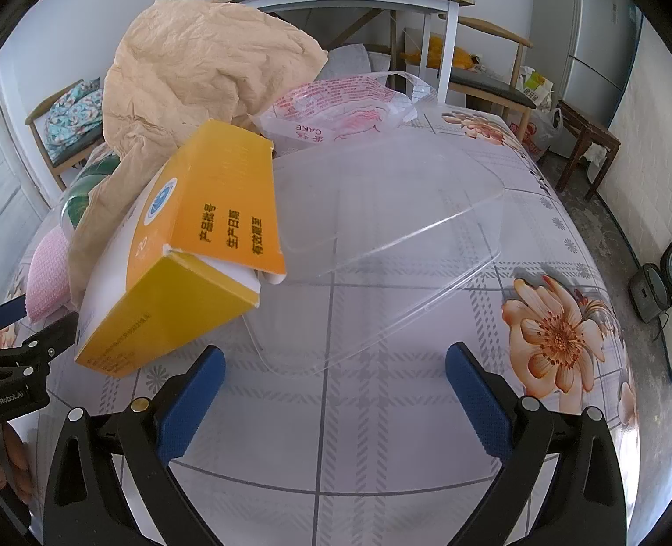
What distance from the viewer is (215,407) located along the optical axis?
11.5 centimetres

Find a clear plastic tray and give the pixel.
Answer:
(381, 256)

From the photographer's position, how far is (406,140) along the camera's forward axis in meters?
0.258

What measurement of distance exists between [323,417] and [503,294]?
13.2cm

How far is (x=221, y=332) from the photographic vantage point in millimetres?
140

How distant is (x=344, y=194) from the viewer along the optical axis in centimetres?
20.4

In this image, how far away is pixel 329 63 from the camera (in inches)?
41.62

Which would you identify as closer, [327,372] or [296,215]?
[327,372]

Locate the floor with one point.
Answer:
(650,357)

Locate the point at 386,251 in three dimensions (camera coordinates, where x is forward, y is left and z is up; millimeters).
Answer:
(171, -32, 14)

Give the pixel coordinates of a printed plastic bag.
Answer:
[341, 107]

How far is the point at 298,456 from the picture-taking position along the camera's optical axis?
0.103 m

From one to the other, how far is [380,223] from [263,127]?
0.403 ft

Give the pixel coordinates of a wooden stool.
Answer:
(575, 158)

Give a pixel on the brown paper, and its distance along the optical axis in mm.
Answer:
(197, 72), 127 mm

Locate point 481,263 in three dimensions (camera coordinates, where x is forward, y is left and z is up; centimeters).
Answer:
(16.5, -9.9, 0.6)

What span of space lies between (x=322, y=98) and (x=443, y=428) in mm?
237

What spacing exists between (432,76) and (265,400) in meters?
1.656

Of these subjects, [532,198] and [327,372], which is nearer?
[327,372]

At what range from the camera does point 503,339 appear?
13.4cm

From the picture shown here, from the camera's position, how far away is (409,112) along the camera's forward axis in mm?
182

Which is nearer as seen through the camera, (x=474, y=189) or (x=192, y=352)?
(x=192, y=352)

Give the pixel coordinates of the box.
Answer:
(192, 265)
